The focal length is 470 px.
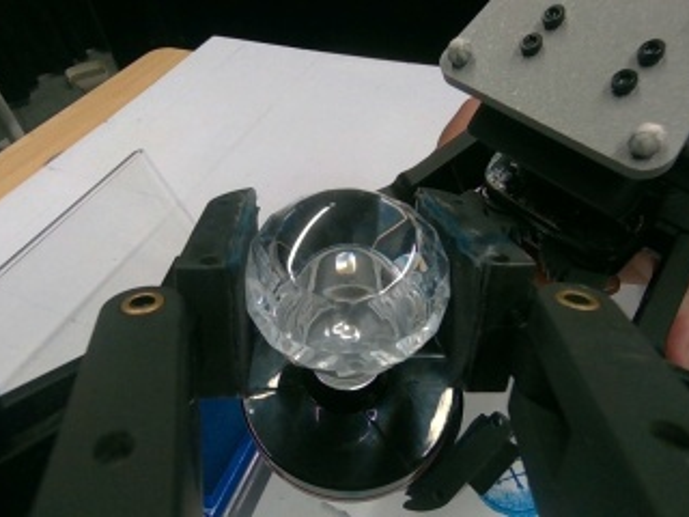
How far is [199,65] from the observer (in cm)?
52.2

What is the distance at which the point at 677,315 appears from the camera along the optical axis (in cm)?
13.6

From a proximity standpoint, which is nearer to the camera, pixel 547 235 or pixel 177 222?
pixel 547 235

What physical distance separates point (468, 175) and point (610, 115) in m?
0.081

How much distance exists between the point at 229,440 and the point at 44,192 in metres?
0.288

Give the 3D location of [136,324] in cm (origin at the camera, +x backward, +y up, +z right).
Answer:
(-7.0, -1.0, -3.2)

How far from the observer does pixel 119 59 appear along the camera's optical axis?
133.1 cm

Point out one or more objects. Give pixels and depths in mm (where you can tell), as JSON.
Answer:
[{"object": "black disc", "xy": [352, 442], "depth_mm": 97}, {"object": "clear faceted glass knob", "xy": [345, 324]}]

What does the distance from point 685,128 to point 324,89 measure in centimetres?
42.2

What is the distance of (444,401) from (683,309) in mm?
83

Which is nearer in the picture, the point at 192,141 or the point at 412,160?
the point at 412,160

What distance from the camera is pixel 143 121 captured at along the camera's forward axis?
1.463 ft

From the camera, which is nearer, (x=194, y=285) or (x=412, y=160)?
(x=194, y=285)

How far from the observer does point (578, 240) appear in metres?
0.140

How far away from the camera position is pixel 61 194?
1.220 feet

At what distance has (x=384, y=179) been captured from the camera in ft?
1.226

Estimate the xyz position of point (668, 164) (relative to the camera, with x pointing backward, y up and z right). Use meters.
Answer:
(-0.089, 0.017, 0.059)

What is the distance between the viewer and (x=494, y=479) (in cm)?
14.3
